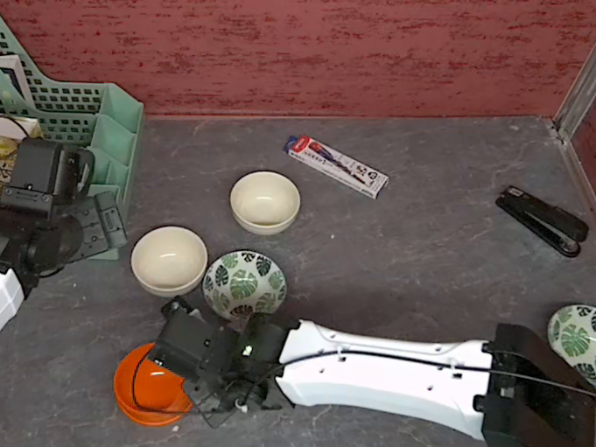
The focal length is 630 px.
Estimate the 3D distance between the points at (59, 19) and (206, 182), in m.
0.38
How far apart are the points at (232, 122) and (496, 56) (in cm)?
50.3
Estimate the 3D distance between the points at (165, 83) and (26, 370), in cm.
56.7
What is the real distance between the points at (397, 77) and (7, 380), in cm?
84.5
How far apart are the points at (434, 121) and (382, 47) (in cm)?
19.8
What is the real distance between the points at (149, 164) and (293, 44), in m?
0.34
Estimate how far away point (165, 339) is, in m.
0.64
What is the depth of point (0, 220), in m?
0.54
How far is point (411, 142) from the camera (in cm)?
120.9
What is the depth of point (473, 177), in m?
1.15
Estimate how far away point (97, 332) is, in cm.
95.0
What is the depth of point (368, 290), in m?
1.01
